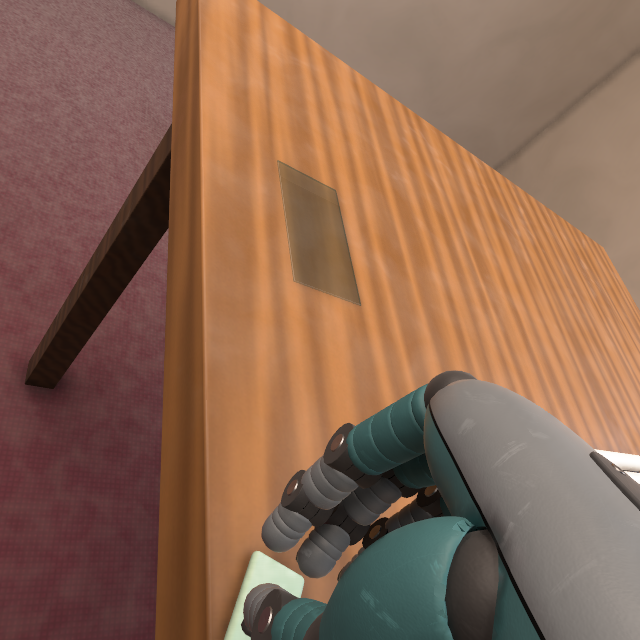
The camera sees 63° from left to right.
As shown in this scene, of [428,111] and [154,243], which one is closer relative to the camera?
[154,243]

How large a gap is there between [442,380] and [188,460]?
0.15 m

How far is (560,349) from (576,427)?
0.11 m

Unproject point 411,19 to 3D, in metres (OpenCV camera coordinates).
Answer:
(0.358, -1.175, 2.041)

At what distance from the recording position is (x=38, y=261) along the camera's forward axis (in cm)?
109.4

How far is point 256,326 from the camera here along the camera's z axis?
0.30m

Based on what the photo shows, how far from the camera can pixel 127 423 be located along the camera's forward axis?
1033mm

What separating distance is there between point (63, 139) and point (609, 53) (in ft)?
7.40

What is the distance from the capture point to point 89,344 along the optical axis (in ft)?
3.51

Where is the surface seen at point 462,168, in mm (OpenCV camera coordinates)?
(190, -202, 696)

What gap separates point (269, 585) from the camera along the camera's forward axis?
167mm

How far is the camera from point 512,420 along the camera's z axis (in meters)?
0.11

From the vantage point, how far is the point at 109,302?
785mm

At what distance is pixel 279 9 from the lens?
1.94 meters

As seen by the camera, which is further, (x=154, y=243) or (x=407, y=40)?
(x=407, y=40)

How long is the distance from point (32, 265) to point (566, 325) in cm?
100.7

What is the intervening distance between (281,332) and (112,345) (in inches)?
35.26

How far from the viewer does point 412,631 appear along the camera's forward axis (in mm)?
89

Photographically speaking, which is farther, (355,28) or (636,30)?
(636,30)

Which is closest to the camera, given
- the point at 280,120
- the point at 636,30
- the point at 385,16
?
the point at 280,120

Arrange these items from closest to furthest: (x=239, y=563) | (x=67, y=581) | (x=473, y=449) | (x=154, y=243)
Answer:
(x=473, y=449), (x=239, y=563), (x=154, y=243), (x=67, y=581)

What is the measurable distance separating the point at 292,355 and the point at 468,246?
33.1cm

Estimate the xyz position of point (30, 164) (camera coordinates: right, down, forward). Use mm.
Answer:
(-671, -360, 1209)
